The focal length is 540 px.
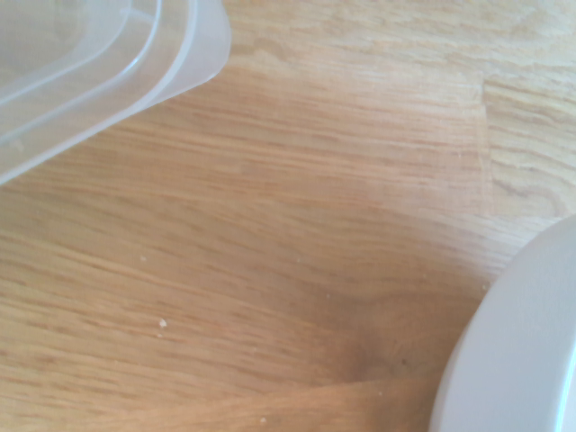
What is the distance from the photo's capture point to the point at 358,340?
15.2cm

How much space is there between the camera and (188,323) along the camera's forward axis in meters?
0.132

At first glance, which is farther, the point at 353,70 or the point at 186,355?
the point at 353,70

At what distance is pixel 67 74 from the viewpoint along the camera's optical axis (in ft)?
0.418

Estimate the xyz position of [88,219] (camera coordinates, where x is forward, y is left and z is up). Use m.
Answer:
(0.126, 0.046, -0.002)

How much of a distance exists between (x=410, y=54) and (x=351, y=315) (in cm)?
8.6

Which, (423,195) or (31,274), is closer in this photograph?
(31,274)

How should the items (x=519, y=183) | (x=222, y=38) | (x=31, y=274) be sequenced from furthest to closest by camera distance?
(x=519, y=183), (x=222, y=38), (x=31, y=274)

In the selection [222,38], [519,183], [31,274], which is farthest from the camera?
[519,183]

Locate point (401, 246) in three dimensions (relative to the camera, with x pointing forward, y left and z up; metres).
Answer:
(0.163, -0.033, -0.010)

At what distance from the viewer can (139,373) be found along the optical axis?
0.125 meters

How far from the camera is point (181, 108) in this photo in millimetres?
139

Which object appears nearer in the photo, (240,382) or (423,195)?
(240,382)

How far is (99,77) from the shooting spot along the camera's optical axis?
13.1 cm

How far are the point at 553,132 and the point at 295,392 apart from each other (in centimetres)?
13.5

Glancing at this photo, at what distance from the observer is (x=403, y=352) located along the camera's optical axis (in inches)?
6.20

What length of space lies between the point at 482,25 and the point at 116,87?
0.130m

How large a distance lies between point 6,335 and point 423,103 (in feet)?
0.436

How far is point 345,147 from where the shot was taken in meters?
0.160

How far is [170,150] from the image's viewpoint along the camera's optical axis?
136 mm

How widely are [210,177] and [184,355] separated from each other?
4.4 cm

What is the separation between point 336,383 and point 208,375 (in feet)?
0.117

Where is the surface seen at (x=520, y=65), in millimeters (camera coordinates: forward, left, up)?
(199, -83, 53)
